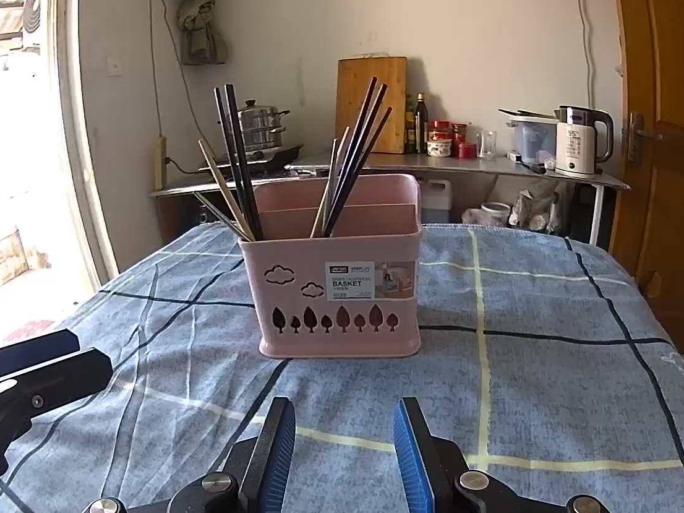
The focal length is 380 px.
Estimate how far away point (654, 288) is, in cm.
116.2
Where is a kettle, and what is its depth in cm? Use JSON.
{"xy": [579, 156], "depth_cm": 96.9}
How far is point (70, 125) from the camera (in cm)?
103.1
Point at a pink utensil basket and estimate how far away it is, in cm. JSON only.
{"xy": [342, 293], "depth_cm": 30.7}
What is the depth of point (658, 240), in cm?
106.9
